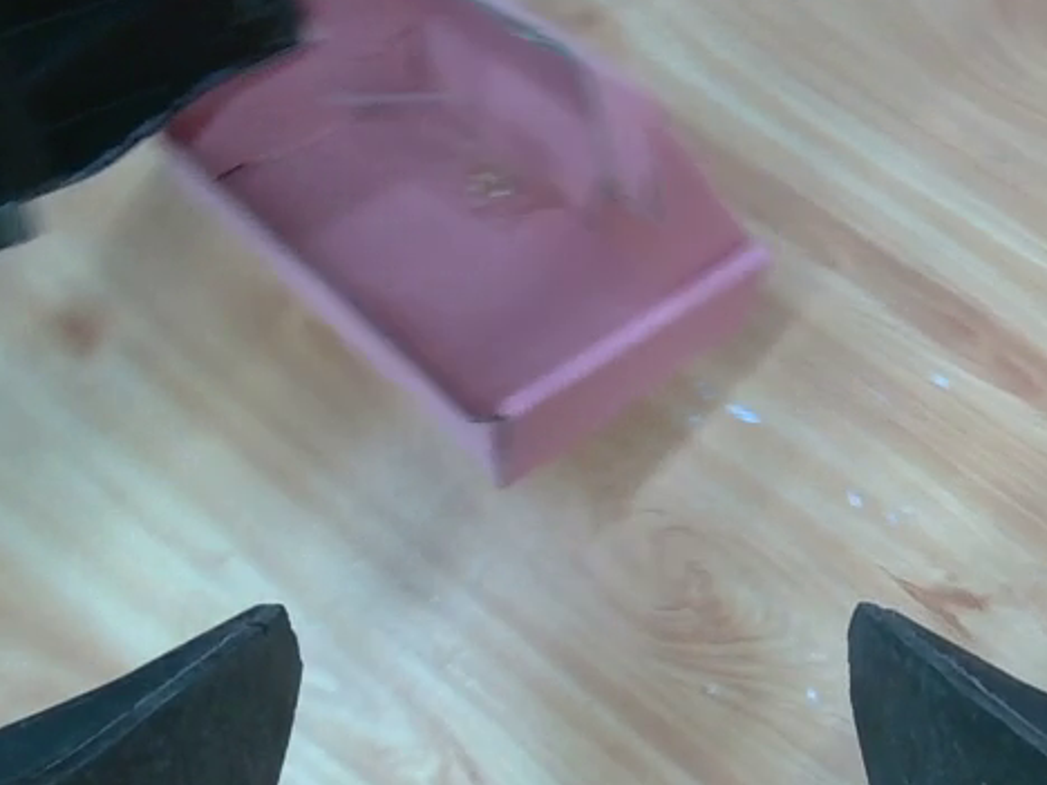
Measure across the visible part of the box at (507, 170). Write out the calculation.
Actual span ≈ 10.7 cm
Endpoints: (343, 335), (609, 69)
Span in pixels = √((609 − 343)² + (335 − 69)²) = 376 px
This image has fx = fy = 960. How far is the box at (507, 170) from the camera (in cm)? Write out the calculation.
Depth = focal length × actual span ÷ span in pixels = 960 × 10.7 ÷ 376 = 27.3 cm
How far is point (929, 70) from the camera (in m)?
0.268
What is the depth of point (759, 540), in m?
0.262
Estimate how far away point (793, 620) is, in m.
0.260
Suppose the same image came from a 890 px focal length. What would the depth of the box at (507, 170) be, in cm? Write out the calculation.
Depth = focal length × actual span ÷ span in pixels = 890 × 10.7 ÷ 376 = 25.3 cm
